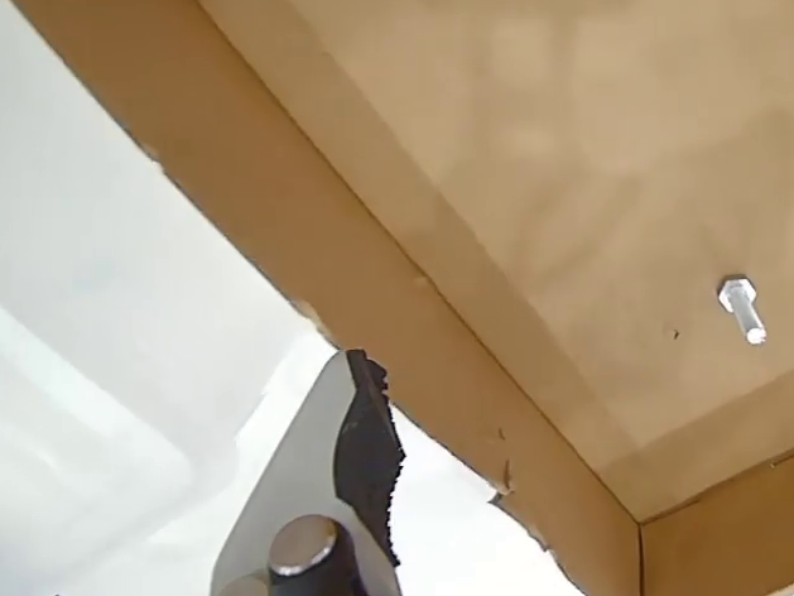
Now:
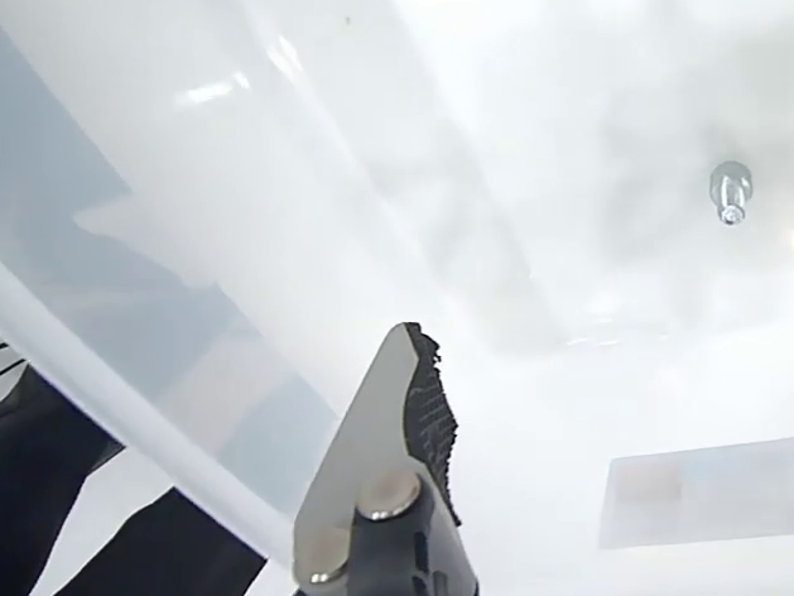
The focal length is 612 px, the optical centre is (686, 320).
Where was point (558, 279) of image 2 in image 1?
[64, 396]
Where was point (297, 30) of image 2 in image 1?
out of view
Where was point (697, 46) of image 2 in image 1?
[23, 191]
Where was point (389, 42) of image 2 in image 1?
out of view
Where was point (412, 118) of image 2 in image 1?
out of view
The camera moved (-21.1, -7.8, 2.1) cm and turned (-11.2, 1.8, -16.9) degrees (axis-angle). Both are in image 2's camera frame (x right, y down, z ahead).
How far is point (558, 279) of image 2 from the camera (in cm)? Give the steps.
Match in image 1: (64, 396)
Lens distortion: too large to triangulate
Depth by eye ≈ 21.0 cm
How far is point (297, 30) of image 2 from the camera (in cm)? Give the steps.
Match in image 1: out of view, so can't triangulate
Depth by eye ≈ 15.8 cm
